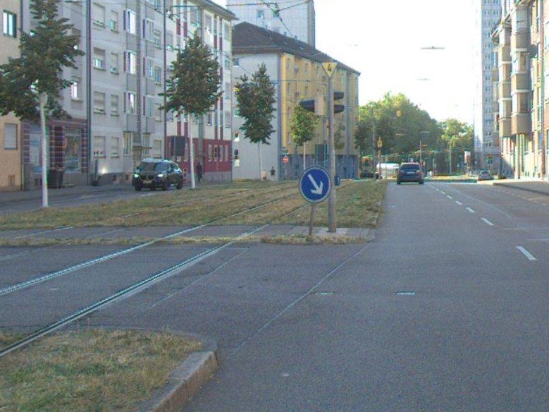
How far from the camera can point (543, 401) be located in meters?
7.15

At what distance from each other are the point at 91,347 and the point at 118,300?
3405 millimetres

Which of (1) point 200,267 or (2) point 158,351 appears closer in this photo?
(2) point 158,351

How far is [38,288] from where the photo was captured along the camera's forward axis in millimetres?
13695

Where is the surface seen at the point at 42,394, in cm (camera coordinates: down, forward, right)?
(105, 705, -135)

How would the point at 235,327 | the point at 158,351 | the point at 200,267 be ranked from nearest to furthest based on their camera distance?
1. the point at 158,351
2. the point at 235,327
3. the point at 200,267

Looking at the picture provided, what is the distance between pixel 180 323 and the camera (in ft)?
34.4

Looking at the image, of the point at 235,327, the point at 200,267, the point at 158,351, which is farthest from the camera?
the point at 200,267

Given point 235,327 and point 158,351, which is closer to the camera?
point 158,351

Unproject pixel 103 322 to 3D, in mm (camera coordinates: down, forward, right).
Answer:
(983, 10625, -1517)

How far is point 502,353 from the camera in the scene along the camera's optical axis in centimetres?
880

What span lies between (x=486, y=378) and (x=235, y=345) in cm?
221

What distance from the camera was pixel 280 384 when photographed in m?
7.71

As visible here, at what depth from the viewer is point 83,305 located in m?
11.8

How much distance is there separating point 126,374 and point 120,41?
75.6 metres

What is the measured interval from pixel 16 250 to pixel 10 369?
39.1 feet

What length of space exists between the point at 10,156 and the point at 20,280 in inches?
1882

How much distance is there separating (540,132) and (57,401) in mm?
68556

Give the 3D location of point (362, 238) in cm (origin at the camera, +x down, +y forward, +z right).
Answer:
(59, 2166, 167)

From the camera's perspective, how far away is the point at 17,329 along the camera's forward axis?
32.5ft

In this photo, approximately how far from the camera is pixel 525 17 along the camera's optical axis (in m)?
77.0

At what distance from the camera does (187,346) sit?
8623 mm
